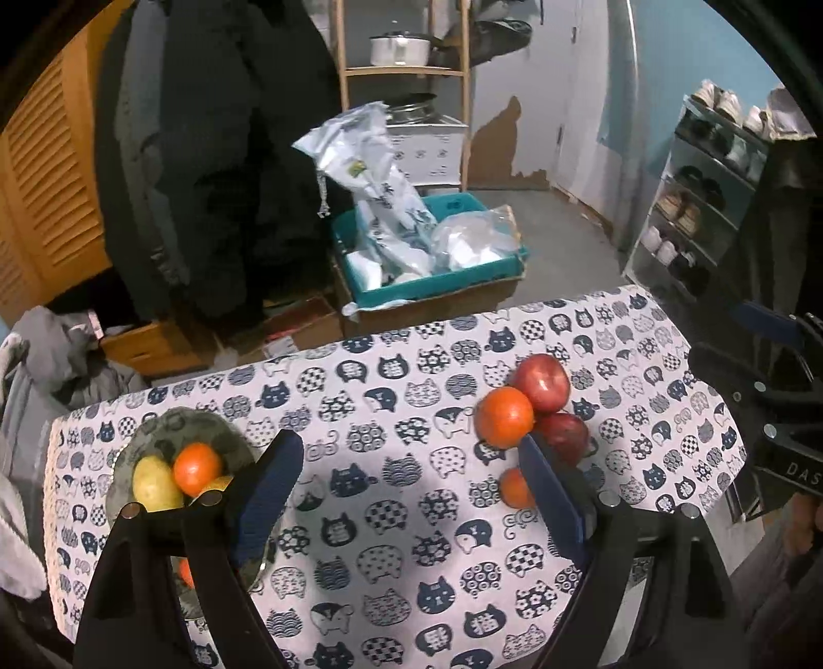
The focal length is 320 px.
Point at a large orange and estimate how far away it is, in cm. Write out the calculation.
Position in the image: (503, 417)
Edges: (481, 440), (526, 395)
Size in the image = √((526 - 481)² + (440 - 395)²) = 64 px
Physical size ≈ 6.6 cm
Distance from the camera = focal length · physical size / size in the image = 320 · 6.6 / 64 = 33.0 cm
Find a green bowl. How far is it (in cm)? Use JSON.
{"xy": [170, 427], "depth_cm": 31.8}
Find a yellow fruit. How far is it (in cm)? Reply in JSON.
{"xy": [155, 484], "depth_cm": 23.1}
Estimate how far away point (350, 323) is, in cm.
71.9
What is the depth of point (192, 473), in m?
0.251
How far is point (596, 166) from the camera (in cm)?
132.3
